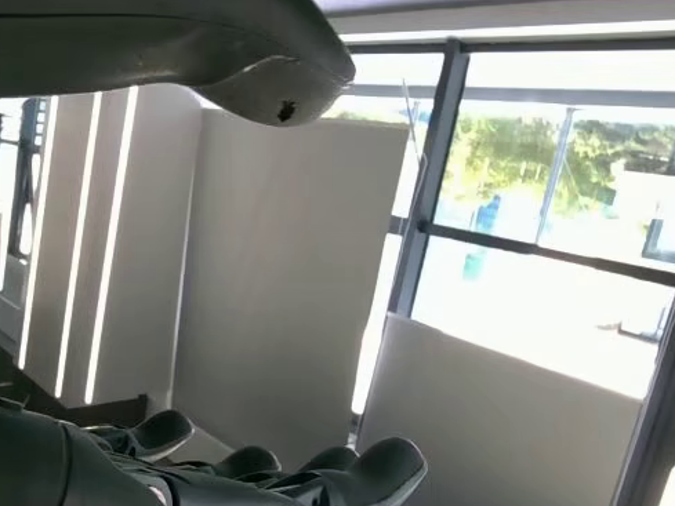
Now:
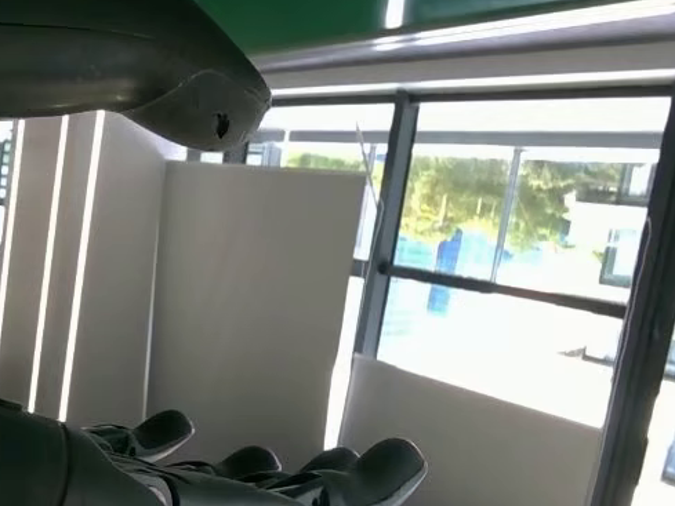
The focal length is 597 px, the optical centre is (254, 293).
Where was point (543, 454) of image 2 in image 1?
[577, 424]
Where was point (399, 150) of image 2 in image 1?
[446, 104]
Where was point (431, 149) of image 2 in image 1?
[477, 107]
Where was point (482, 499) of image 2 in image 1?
[511, 466]
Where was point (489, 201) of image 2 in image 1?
[532, 167]
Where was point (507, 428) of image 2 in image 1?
[542, 396]
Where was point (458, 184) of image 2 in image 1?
[501, 147]
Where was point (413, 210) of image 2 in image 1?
[452, 173]
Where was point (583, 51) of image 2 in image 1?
out of view
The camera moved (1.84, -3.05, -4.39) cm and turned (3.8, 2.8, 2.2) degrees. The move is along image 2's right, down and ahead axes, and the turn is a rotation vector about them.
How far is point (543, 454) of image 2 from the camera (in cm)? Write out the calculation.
Same point in image 1: (577, 424)
Lens distortion: small
With the camera's turn undone = (577, 424) rotated by (-3.8, -2.8, -2.2) degrees = (550, 450)
Shift in x = 550 - 543 = 7 px, too small to triangulate
Estimated depth ≈ 269.1 cm
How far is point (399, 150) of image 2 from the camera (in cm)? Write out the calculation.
Same point in image 1: (446, 104)
Lens distortion: small
With the camera's turn undone = (446, 104) rotated by (-3.8, -2.8, -2.2) degrees = (405, 143)
Shift in y = 143 - 150 = -7 px, too small to triangulate
Estimated depth ≈ 319.1 cm
